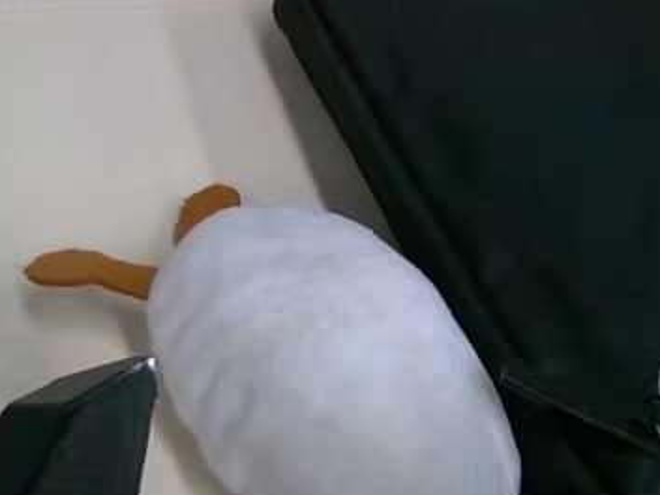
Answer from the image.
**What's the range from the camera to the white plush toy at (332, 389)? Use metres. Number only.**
0.129

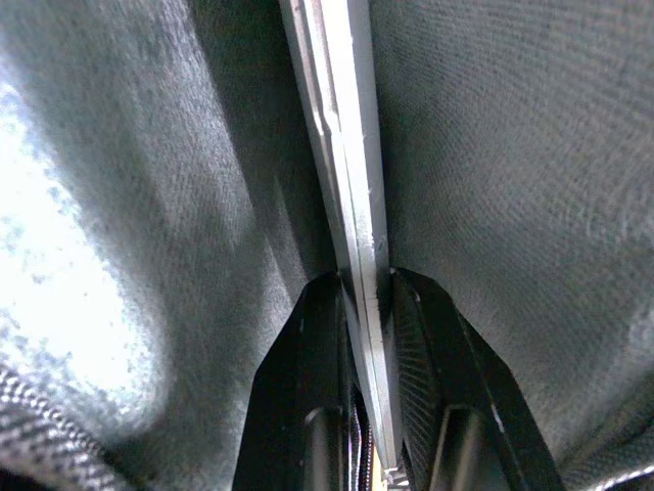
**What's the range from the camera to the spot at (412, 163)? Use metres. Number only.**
0.093

